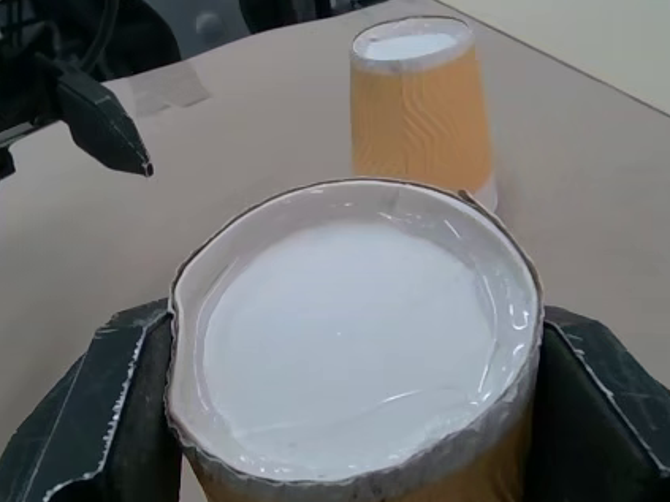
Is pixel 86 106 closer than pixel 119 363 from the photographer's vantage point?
No

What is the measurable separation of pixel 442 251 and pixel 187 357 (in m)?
0.041

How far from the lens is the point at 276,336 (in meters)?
0.089

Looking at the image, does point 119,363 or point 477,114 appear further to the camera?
point 477,114

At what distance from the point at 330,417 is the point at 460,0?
2.003ft

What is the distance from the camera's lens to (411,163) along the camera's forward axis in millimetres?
276

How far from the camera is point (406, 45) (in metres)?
0.268

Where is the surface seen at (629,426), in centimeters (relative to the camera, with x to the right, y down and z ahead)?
(2.9, 1.8, 6.4)

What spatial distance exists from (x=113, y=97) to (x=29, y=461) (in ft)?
0.571

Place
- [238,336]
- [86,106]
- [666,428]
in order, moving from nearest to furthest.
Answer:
[666,428]
[238,336]
[86,106]

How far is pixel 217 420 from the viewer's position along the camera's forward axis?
0.078m

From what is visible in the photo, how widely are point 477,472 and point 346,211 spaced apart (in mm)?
50

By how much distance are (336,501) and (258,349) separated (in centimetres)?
2.6

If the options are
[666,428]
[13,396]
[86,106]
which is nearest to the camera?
[666,428]

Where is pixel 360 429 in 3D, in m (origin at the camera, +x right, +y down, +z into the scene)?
(0.003, 0.021, 0.073)

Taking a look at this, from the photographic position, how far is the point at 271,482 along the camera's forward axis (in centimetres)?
6.8

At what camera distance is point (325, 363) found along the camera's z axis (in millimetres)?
84

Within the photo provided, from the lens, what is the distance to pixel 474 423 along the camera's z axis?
0.232ft

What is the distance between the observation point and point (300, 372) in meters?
0.083

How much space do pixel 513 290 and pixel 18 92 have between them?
21.0cm

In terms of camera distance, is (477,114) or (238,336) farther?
(477,114)

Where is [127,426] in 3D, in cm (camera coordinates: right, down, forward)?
(-2.2, 1.9, 6.5)

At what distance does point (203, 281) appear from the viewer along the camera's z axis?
0.099 metres
